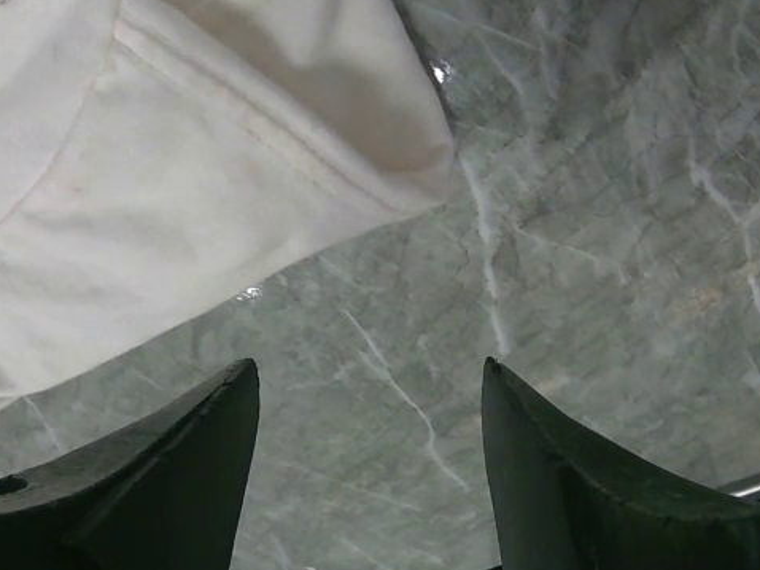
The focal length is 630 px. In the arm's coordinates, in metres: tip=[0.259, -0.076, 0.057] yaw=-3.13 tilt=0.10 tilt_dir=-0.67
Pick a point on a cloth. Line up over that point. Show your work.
Cloth: pixel (127, 124)
Where the gripper would land: (386, 241)
Gap right in the picture ≈ -0.057 m
Gap up in the picture ≈ 0.046 m
Picture right, in the arm's axes = (cos(yaw), sin(yaw)) = (cos(-3.13), sin(-3.13)) = (-1.000, -0.012)
Picture up, in the arm's axes = (-sin(yaw), cos(yaw)) = (0.012, -1.000)
Move = gap right · picture right + gap up · picture up = -0.057 · (-1.000, -0.012) + 0.046 · (0.012, -1.000) = (0.058, -0.045) m
Target = tip + move = (0.259, -0.076) + (0.058, -0.045) = (0.317, -0.121) m
Length of the move = √(0.058² + (-0.045)²) = 0.073 m
Already lined up (within 0.02 m)? 0.073 ≥ 0.02, so no
